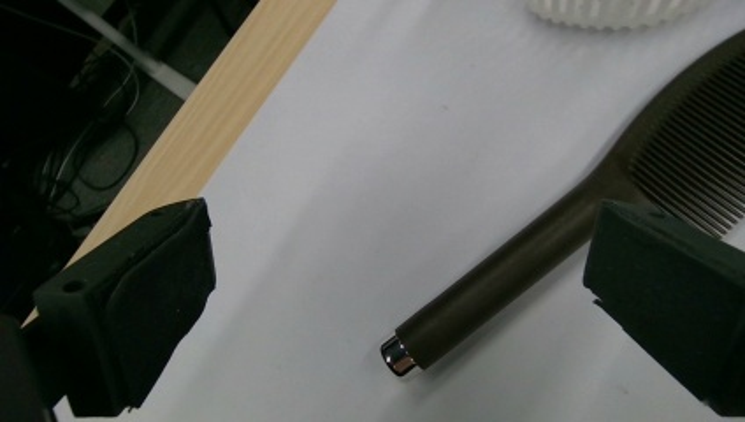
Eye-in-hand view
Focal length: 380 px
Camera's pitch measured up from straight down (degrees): 29
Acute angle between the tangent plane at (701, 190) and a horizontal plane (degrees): 10
